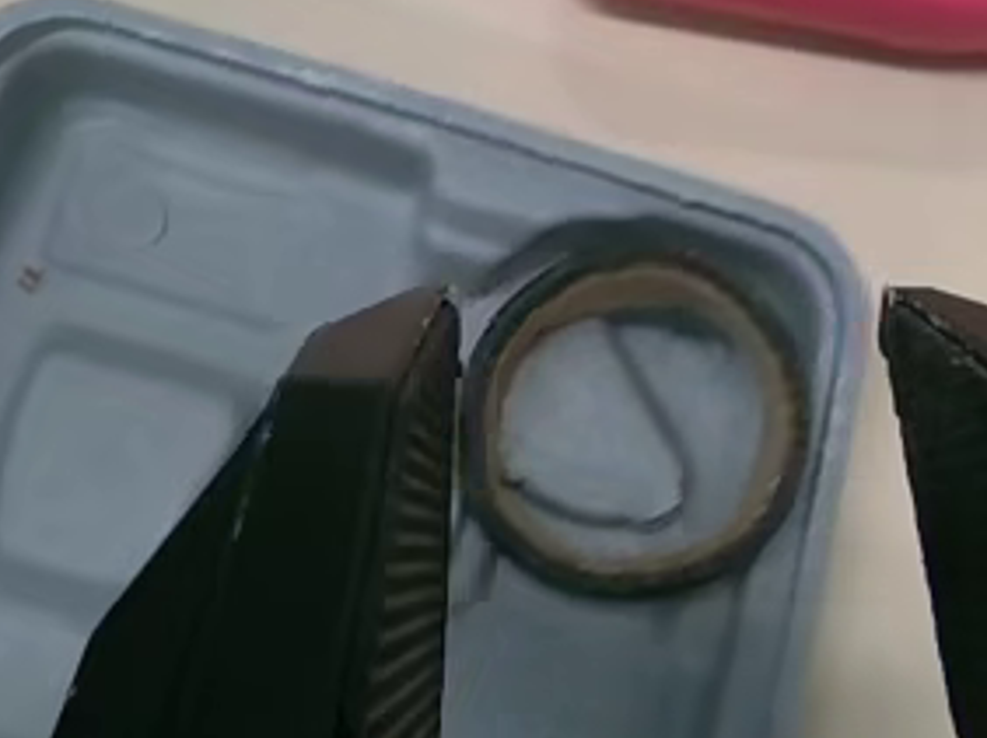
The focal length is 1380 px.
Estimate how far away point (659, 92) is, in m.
0.205
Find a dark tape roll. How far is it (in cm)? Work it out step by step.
Position in the image: (610, 278)
Endpoints: (633, 239), (633, 596)
Apparent size = 596 − 239 = 357 px
Real size ≈ 4.4 cm
Distance from the camera = focal length × real size / apparent size = 1380 × 4.4 / 357 = 17.0 cm
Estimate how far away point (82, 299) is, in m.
0.178
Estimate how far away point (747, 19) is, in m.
0.209
